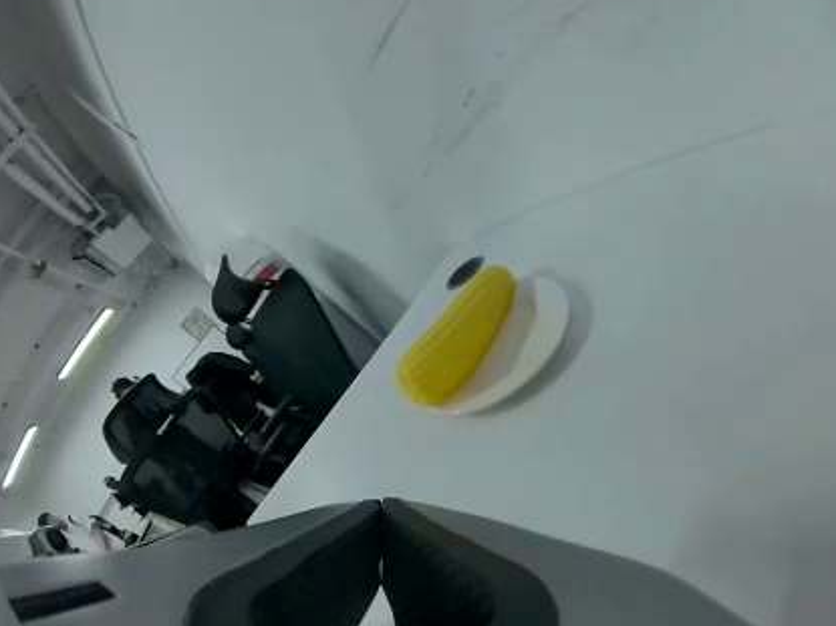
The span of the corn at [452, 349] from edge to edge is 51 mm.
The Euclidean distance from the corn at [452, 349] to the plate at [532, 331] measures 68 mm.
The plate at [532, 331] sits 234 mm from the camera.
